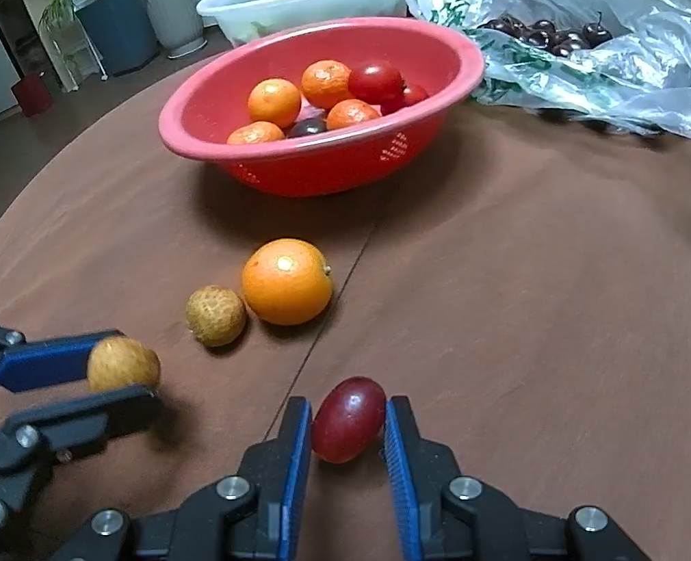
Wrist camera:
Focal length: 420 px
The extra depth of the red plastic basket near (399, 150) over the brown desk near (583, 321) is 4.2 centimetres.
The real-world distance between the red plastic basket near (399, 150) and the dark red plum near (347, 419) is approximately 13.8 centimetres.
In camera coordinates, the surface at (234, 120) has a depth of 27.8 centimetres.
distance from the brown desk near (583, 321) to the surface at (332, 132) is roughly 13.3 centimetres
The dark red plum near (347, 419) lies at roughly 11.4 centimetres from the camera.
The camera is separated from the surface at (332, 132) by 16.8 centimetres.
